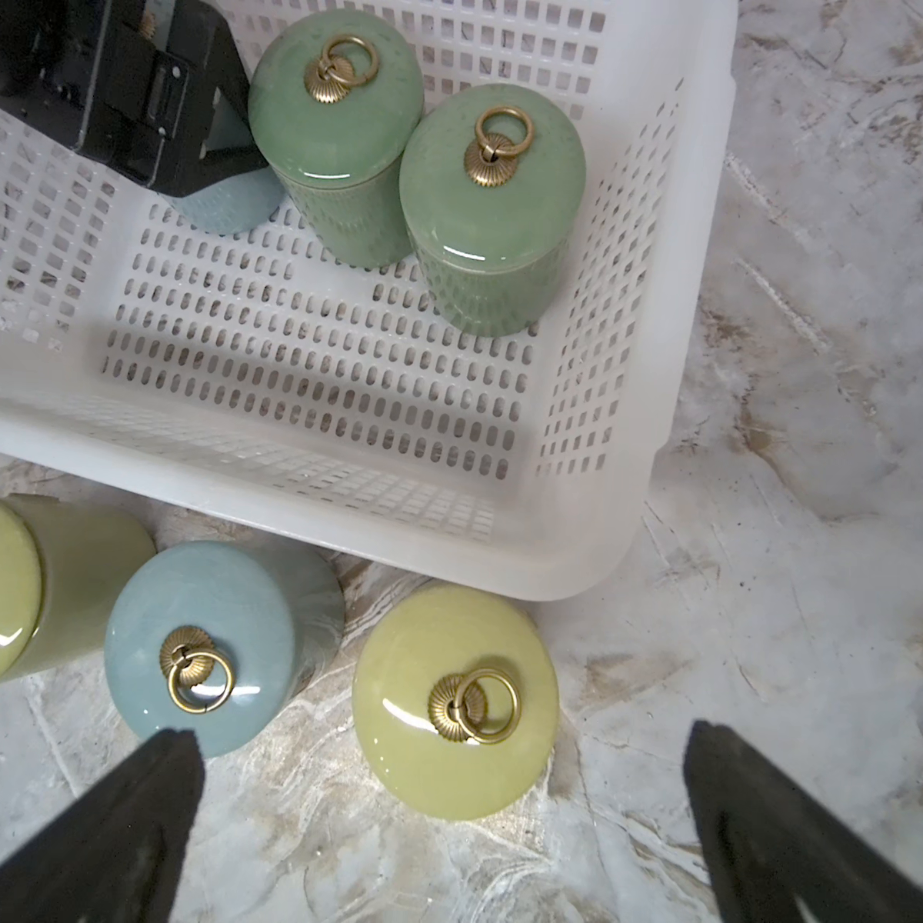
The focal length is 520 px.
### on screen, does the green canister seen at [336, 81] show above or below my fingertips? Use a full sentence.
In the picture, the green canister seen at [336, 81] is above the fingertips.

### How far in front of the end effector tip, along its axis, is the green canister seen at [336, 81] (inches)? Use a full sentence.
Along the tool axis, the green canister seen at [336, 81] sits beyond the tool tip by 7.8 inches.

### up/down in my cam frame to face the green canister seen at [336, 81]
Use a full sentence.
In image space, the end effector points at the green canister seen at [336, 81] after moving up.

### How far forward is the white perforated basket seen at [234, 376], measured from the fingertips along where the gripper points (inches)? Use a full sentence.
Along the gripper's pointing direction, the white perforated basket seen at [234, 376] lies ahead of the fingertips by 9.1 inches.

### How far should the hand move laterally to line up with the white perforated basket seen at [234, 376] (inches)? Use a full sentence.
Relative to the jaws, the side-to-side position of the white perforated basket seen at [234, 376] is 5.0 inches left.

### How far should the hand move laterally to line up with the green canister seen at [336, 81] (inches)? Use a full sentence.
Laterally, the green canister seen at [336, 81] lies away from the gripper tips by 1.9 inches left.

